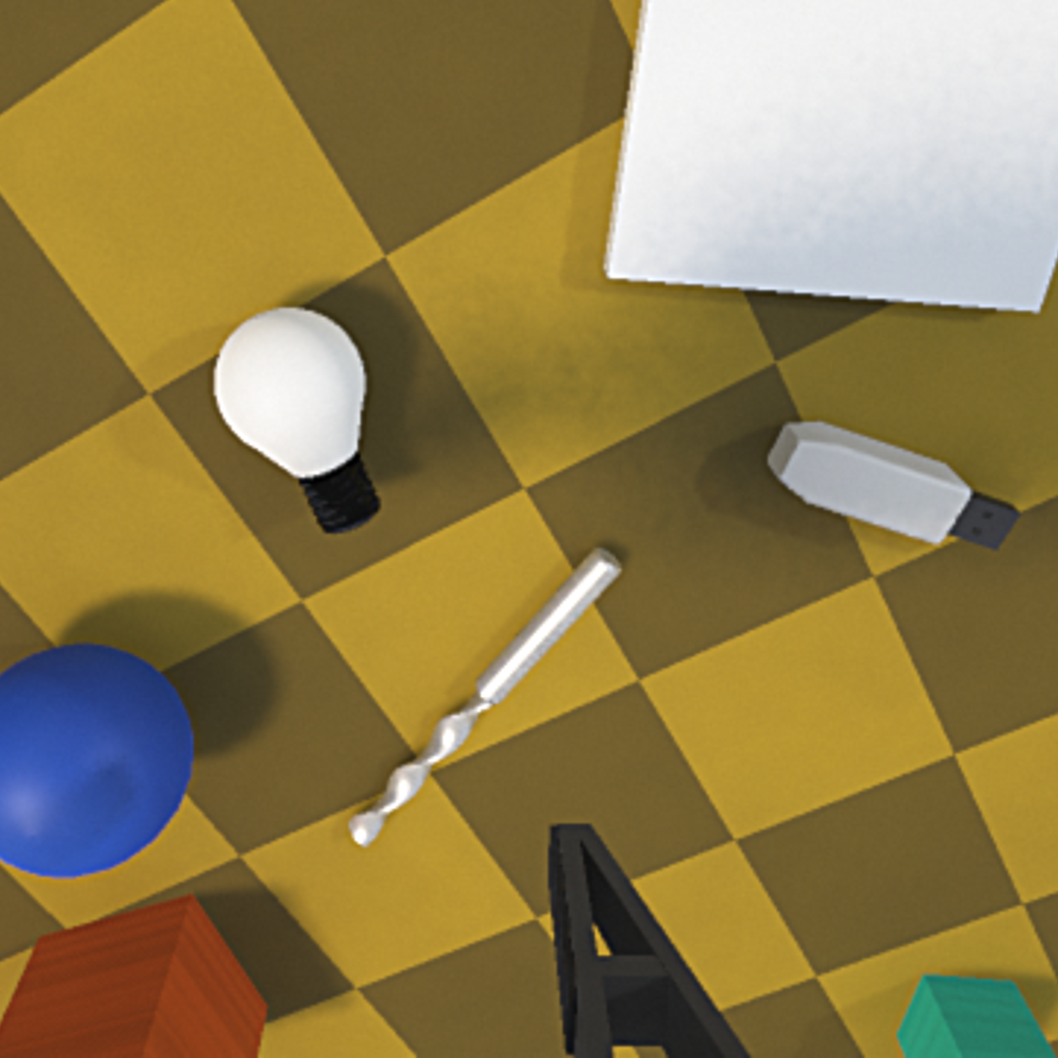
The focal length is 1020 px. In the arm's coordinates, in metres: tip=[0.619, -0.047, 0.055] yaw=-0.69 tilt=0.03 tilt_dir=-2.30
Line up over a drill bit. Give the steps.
Drill bit: at (493, 684)
Where the gripper would land: (328, 505)
Gap right in the image ≈ 0.031 m
Gap up in the image ≈ -0.036 m
Image right, in the arm's axes = (cos(yaw), sin(yaw)) = (cos(-0.69), sin(-0.69)) = (0.771, -0.637)
Image up, in the arm's axes = (-sin(yaw), cos(yaw)) = (0.637, 0.771)
Move = gap right * image right + gap up * image up = 0.031 * (0.771, -0.637) + (-0.036) * (0.637, 0.771) = (0.001, -0.048) m
New position = tip + move = (0.619, -0.047) + (0.001, -0.048) = (0.620, -0.095) m
Distance to move = sqrt(0.001^2 + (-0.048)^2) = 0.048 m
Lined up already (within 0.02 m)? 0.048 >= 0.02, so no
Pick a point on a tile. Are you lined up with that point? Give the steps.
Tile: at (868, 109)
Where the gripper would land: (328, 505)
Gap right in the image ≈ 0.088 m
Gap up in the image ≈ 0.070 m
Image right, in the arm's axes = (cos(yaw), sin(yaw)) = (cos(-0.69), sin(-0.69)) = (0.771, -0.637)
Image up, in the arm's axes = (-sin(yaw), cos(yaw)) = (0.637, 0.771)
Move = gap right * image right + gap up * image up = 0.088 * (0.771, -0.637) + 0.070 * (0.637, 0.771) = (0.112, -0.002) m
New position = tip + move = (0.619, -0.047) + (0.112, -0.002) = (0.731, -0.049) m
Distance to move = sqrt(0.112^2 + (-0.002)^2) = 0.112 m
Lined up (within 0.02 m)? 0.112 >= 0.02, so no
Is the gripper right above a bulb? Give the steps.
Bulb: at (300, 408)
Where the gripper would land: (328, 505)
Gap right in the image ≈ 0.001 m
Gap up in the image ≈ 0.029 m
Image right, in the arm's axes = (cos(yaw), sin(yaw)) = (cos(-0.69), sin(-0.69)) = (0.771, -0.637)
Image up, in the arm's axes = (-sin(yaw), cos(yaw)) = (0.637, 0.771)
Move = gap right * image right + gap up * image up = 0.001 * (0.771, -0.637) + 0.029 * (0.637, 0.771) = (0.019, 0.022) m
New position = tip + move = (0.619, -0.047) + (0.019, 0.022) = (0.638, -0.025) m
Distance to move = sqrt(0.019^2 + 0.022^2) = 0.029 m
Lined up (within 0.02 m)? 0.029 >= 0.02, so no
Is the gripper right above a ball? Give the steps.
Ball: at (74, 760)
Where the gripper would land: (328, 505)
Gap right in the image ≈ -0.040 m
Gap up in the image ≈ -0.030 m
Image right, in the arm's axes = (cos(yaw), sin(yaw)) = (cos(-0.69), sin(-0.69)) = (0.771, -0.637)
Image up, in the arm's axes = (-sin(yaw), cos(yaw)) = (0.637, 0.771)
Move = gap right * image right + gap up * image up = -0.040 * (0.771, -0.637) + (-0.030) * (0.637, 0.771) = (-0.050, 0.002) m
New position = tip + move = (0.619, -0.047) + (-0.050, 0.002) = (0.569, -0.045) m
Distance to move = sqrt((-0.050)^2 + 0.002^2) = 0.050 m
Lined up (within 0.02 m)? 0.050 >= 0.02, so no
